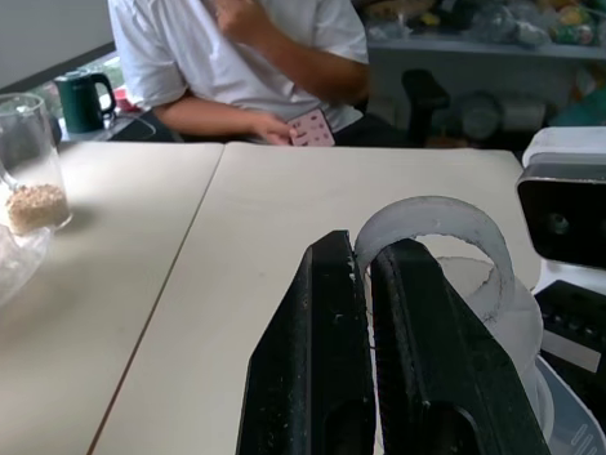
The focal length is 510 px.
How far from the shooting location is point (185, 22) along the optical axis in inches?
35.98

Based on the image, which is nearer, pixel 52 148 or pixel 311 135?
pixel 52 148

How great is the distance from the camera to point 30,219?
501mm

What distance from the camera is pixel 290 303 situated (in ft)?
0.25

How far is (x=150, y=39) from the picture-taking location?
929 millimetres

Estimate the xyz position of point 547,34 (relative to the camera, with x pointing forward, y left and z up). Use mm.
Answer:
(1382, -684, 542)

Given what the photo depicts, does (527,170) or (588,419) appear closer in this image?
(588,419)

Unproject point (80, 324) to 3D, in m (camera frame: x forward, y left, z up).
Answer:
(0.397, 0.173, -0.075)

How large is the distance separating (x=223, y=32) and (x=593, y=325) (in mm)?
872

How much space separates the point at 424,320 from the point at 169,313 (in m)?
0.36

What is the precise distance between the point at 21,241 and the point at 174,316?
7.72 inches

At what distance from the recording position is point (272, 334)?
2.83 inches

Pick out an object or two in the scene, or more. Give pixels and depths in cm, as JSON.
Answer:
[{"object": "person", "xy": [236, 13], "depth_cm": 87.1}]

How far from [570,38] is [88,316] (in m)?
1.48

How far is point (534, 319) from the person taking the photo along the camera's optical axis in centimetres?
9.9

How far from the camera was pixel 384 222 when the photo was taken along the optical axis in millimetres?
86

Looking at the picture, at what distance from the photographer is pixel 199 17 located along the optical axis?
0.91 metres

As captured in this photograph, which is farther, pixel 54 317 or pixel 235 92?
pixel 235 92
